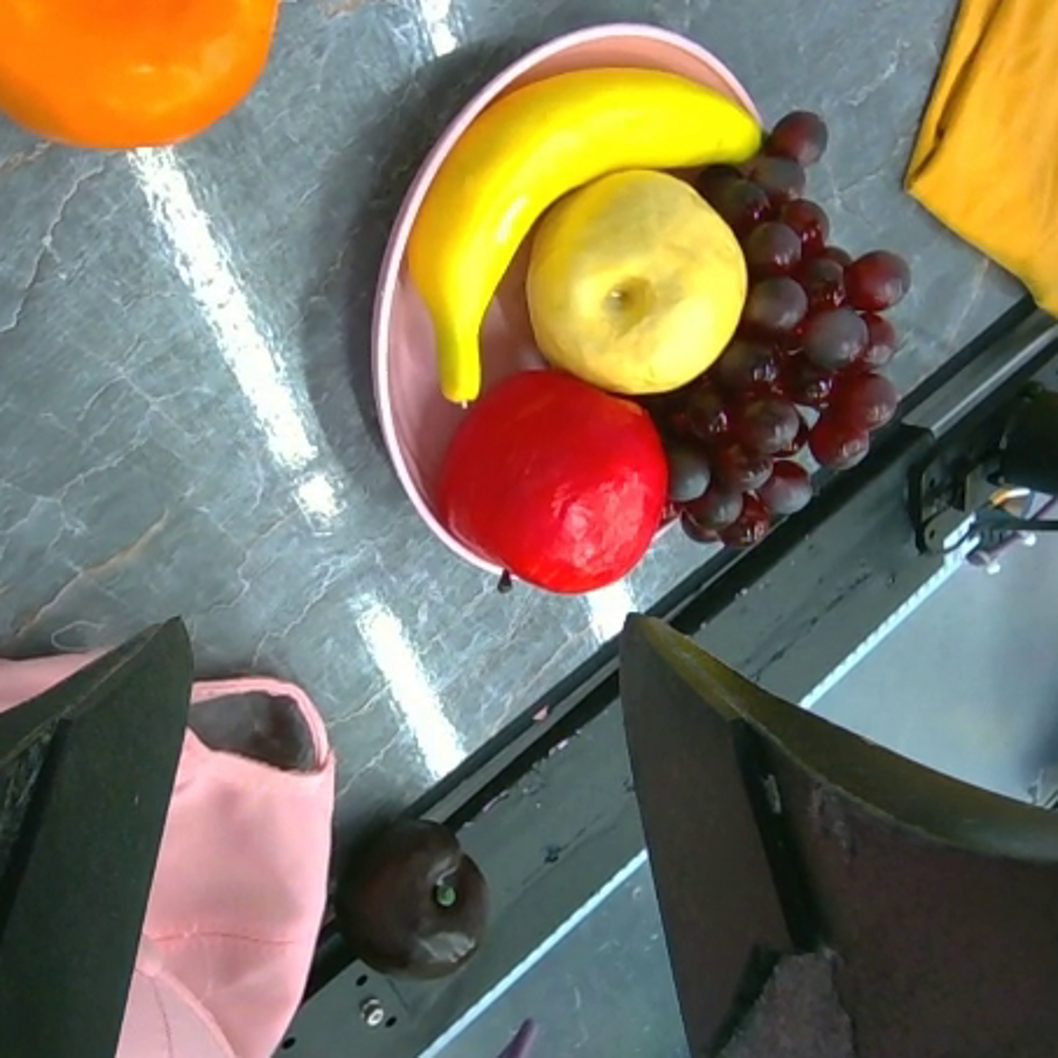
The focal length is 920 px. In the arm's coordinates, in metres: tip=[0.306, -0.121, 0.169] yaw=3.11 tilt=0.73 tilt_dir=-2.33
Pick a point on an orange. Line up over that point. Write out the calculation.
Orange: at (115, 54)
Going straight down, the gripper lands at: (132, 426)
Error right in the picture ~ -0.010 m
Error up in the picture ~ 0.096 m
Picture right, in the arm's axes = (cos(yaw), sin(yaw)) = (cos(3.11), sin(3.11)) = (-1.000, 0.032)
Picture up, in the arm's axes = (-sin(yaw), cos(yaw)) = (-0.032, -1.000)
Move = error right * picture right + error up * picture up = -0.010 * (-1.000, 0.032) + 0.096 * (-0.032, -1.000) = (0.007, -0.096) m
Target = tip + move = (0.306, -0.121) + (0.007, -0.096) = (0.313, -0.217) m
Length of the move = sqrt(0.007**2 + (-0.096)**2) = 0.096 m
Lined up before moving (within 0.02 m)? 0.096 >= 0.02, so no
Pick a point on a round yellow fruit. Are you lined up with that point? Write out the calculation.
Round yellow fruit: at (636, 262)
Going straight down, the gripper lands at: (132, 426)
Error right in the picture ~ 0.143 m
Error up in the picture ~ 0.047 m
Picture right, in the arm's axes = (cos(yaw), sin(yaw)) = (cos(3.11), sin(3.11)) = (-1.000, 0.032)
Picture up, in the arm's axes = (-sin(yaw), cos(yaw)) = (-0.032, -1.000)
Move = error right * picture right + error up * picture up = 0.143 * (-1.000, 0.032) + 0.047 * (-0.032, -1.000) = (-0.145, -0.042) m
Target = tip + move = (0.306, -0.121) + (-0.145, -0.042) = (0.161, -0.163) m
Length of the move = sqrt((-0.145)**2 + (-0.042)**2) = 0.151 m
Lined up (within 0.02 m)? 0.151 >= 0.02, so no
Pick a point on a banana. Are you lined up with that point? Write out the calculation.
Banana: at (568, 129)
Going straight down, the gripper lands at: (132, 426)
Error right in the picture ~ 0.130 m
Error up in the picture ~ 0.085 m
Picture right, in the arm's axes = (cos(yaw), sin(yaw)) = (cos(3.11), sin(3.11)) = (-1.000, 0.032)
Picture up, in the arm's axes = (-sin(yaw), cos(yaw)) = (-0.032, -1.000)
Move = error right * picture right + error up * picture up = 0.130 * (-1.000, 0.032) + 0.085 * (-0.032, -1.000) = (-0.133, -0.081) m
Target = tip + move = (0.306, -0.121) + (-0.133, -0.081) = (0.173, -0.202) m
Length of the move = sqrt((-0.133)**2 + (-0.081)**2) = 0.156 m
Lined up (within 0.02 m)? 0.156 >= 0.02, so no
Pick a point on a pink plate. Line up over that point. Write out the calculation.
Pink plate: at (416, 416)
Going straight down, the gripper lands at: (132, 426)
Error right in the picture ~ 0.092 m
Error up in the picture ~ -0.005 m
Picture right, in the arm's axes = (cos(yaw), sin(yaw)) = (cos(3.11), sin(3.11)) = (-1.000, 0.032)
Picture up, in the arm's axes = (-sin(yaw), cos(yaw)) = (-0.032, -1.000)
Move = error right * picture right + error up * picture up = 0.092 * (-1.000, 0.032) + (-0.005) * (-0.032, -1.000) = (-0.092, 0.008) m
Target = tip + move = (0.306, -0.121) + (-0.092, 0.008) = (0.214, -0.113) m
Length of the move = sqrt((-0.092)**2 + 0.008**2) = 0.092 m
Lined up before moving (within 0.02 m)? 0.092 >= 0.02, so no
